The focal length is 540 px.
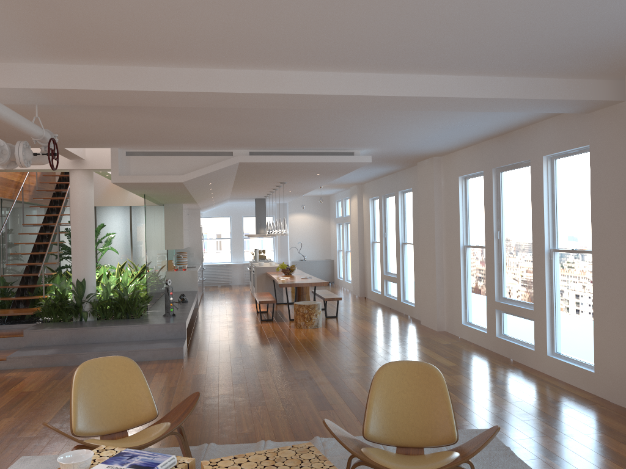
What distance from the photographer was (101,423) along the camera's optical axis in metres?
3.54

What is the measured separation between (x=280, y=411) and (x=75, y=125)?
345cm

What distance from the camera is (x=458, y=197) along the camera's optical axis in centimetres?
784

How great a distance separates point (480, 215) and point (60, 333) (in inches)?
232

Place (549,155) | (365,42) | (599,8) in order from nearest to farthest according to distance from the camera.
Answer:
(599,8) < (365,42) < (549,155)

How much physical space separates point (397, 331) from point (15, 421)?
5432 mm

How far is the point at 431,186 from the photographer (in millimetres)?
8495

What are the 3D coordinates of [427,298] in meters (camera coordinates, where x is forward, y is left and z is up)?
(8.78, -1.85, -1.03)

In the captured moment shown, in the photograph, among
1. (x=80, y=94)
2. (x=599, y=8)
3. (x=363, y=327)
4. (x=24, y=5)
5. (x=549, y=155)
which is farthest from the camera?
(x=363, y=327)

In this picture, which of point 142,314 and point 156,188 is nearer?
point 156,188

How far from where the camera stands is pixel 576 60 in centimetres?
398

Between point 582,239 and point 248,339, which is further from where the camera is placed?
point 248,339

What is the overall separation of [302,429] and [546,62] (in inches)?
133

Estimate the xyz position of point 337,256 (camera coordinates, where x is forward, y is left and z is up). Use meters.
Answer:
(16.05, -0.73, -0.64)

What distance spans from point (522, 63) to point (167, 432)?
11.6ft

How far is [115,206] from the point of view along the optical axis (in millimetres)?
12122

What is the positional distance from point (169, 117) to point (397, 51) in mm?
2445

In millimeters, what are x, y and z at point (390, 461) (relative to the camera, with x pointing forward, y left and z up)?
(2803, -400, -1177)

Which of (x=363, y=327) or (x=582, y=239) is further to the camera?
(x=363, y=327)

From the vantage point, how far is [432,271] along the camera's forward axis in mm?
8526

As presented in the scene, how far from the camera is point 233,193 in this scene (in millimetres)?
12449

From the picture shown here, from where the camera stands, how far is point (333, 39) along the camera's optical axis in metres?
3.44

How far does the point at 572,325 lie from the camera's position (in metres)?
5.47
